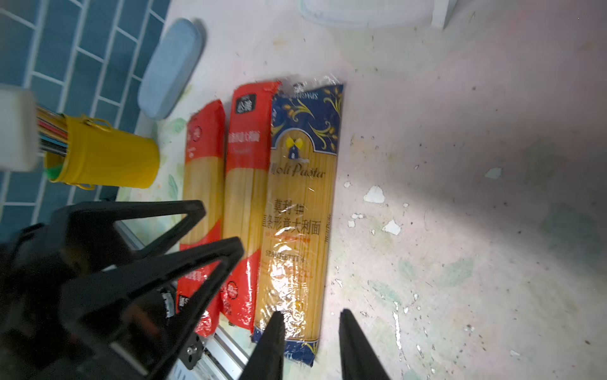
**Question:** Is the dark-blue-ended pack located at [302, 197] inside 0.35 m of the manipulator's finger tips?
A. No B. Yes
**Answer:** B

